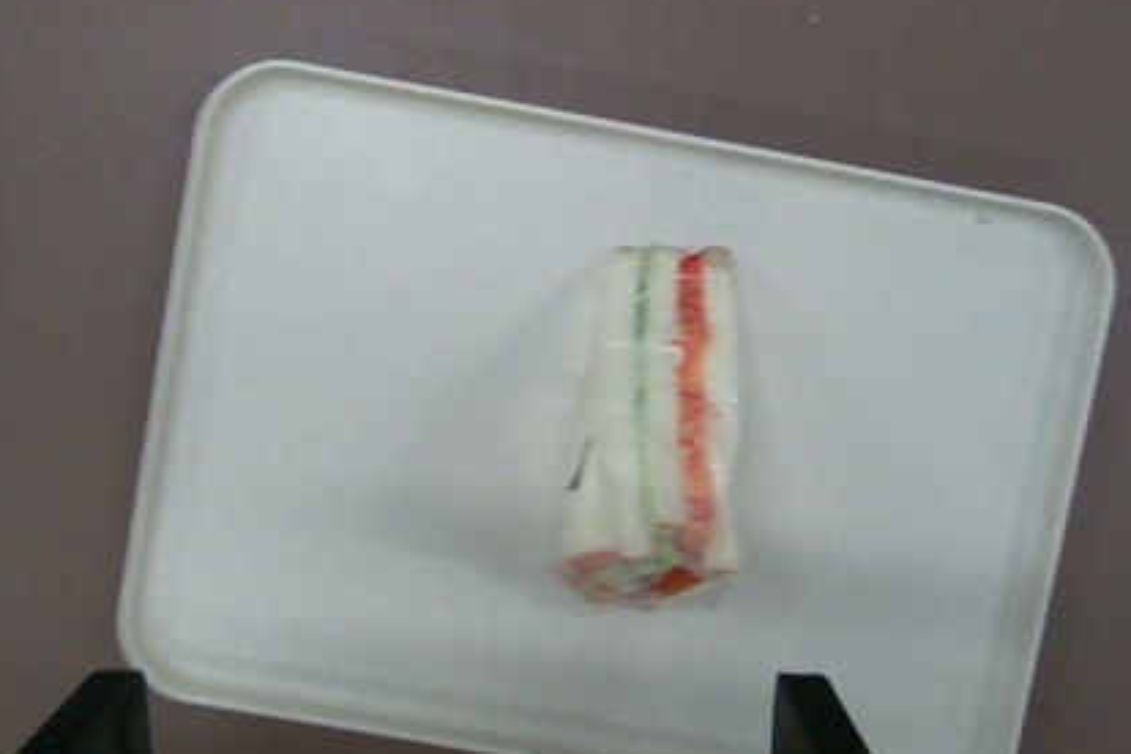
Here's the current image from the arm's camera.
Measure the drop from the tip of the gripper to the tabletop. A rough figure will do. 275 mm
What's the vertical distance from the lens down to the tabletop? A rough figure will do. 436 mm
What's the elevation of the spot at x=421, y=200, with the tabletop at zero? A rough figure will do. 0 mm
